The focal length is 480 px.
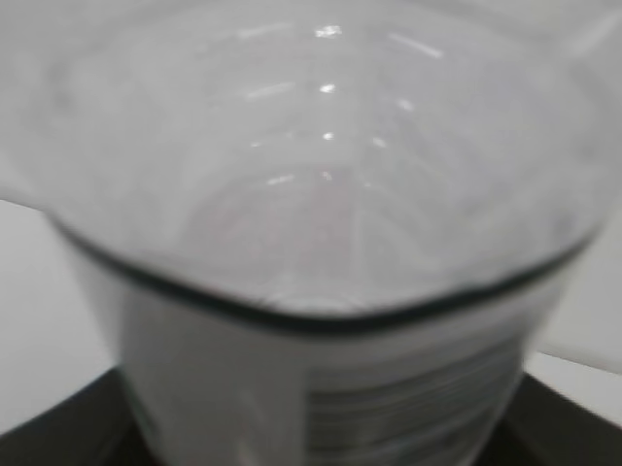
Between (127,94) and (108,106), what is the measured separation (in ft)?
0.047

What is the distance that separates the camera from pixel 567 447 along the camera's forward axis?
0.202ft

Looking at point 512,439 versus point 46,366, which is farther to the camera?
point 46,366

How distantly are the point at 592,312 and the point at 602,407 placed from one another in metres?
0.076

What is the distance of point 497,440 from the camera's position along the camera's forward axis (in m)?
0.068

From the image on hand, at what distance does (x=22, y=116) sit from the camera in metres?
0.303

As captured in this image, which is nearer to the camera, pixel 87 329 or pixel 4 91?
pixel 4 91

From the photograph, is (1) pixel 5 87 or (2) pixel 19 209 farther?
(2) pixel 19 209

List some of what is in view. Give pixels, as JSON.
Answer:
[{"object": "bottle", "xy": [320, 251]}]

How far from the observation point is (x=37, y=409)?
13.70 inches

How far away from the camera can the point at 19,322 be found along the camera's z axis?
0.402 meters

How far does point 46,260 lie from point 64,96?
222 mm

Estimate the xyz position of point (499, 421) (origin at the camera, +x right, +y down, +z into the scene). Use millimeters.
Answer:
(27, 30, 69)

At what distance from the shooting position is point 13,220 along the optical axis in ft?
1.620

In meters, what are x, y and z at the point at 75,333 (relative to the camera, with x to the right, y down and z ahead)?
(-0.197, 0.098, 0.399)

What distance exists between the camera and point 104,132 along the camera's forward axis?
0.299m

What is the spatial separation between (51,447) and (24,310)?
41.4cm

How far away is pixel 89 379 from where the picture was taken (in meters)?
0.370
